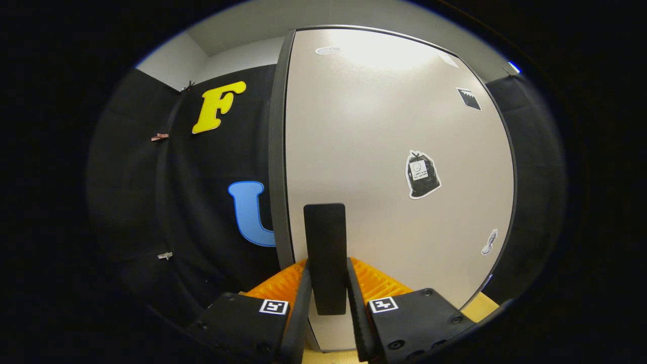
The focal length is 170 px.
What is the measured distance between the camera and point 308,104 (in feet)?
0.545

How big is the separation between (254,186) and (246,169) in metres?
0.080

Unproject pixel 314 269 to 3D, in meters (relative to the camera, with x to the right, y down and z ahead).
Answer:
(-0.011, 0.076, 0.120)

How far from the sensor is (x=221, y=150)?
0.551 metres

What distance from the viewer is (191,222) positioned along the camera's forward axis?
0.516m

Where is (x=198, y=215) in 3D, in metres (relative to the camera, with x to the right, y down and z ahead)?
(-0.535, 0.129, 0.528)

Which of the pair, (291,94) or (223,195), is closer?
(291,94)

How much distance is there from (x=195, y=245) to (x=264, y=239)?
0.351 meters

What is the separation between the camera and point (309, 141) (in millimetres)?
168

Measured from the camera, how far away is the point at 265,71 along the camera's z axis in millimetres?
549

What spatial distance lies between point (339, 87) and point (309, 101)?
0.046 meters

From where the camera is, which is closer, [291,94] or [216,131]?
[291,94]

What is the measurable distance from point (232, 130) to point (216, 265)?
26.26 inches

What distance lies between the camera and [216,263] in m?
0.528

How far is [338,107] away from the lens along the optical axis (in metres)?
0.170

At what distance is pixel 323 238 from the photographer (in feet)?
0.398

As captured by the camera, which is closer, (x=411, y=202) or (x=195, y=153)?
(x=411, y=202)

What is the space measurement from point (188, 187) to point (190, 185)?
0.017 meters

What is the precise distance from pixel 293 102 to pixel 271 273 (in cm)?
67.5

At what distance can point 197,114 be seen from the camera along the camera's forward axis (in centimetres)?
52.1

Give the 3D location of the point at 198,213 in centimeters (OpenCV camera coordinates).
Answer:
(-53.8, 11.9, 52.8)
